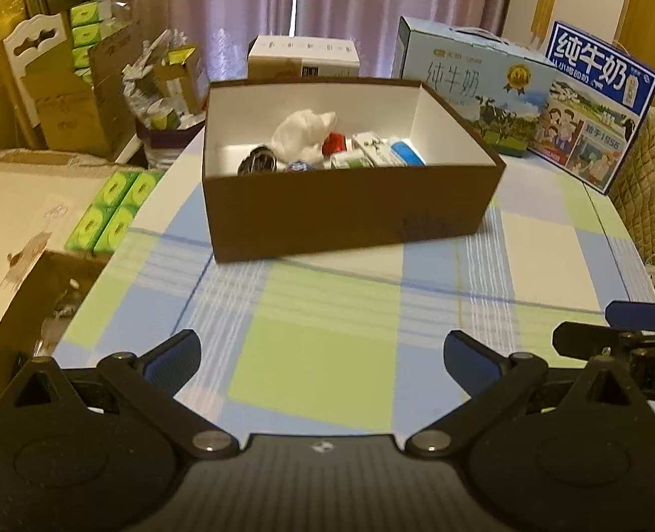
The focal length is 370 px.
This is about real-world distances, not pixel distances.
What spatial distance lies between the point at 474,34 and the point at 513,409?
2.224 ft

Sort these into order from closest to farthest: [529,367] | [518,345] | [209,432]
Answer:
[209,432], [529,367], [518,345]

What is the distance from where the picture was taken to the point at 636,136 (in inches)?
19.30

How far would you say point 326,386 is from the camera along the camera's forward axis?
0.33m

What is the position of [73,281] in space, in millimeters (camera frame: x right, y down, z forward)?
(-517, 39, 637)

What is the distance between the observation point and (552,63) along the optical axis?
49.7 cm

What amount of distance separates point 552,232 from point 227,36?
1541 millimetres

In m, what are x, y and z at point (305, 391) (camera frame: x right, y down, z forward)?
(-0.020, 0.115, 0.329)

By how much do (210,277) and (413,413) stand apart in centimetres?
25.7

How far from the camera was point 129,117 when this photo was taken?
43.70 inches

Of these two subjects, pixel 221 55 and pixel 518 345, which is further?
pixel 221 55

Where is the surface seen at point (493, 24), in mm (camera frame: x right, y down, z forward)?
(671, -949, 1154)

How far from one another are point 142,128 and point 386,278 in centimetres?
101.5

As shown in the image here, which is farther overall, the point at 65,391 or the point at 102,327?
the point at 102,327

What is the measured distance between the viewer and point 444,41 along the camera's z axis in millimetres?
493

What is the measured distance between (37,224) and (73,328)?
71.4cm

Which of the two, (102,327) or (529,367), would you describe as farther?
(102,327)

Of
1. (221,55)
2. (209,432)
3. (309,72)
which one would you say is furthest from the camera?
(221,55)

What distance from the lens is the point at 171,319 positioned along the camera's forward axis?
36.3 centimetres

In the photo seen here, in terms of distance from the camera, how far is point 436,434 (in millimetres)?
63

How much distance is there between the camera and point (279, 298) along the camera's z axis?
39.7 centimetres

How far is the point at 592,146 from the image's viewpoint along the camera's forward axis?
569mm

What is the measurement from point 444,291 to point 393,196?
0.13 m
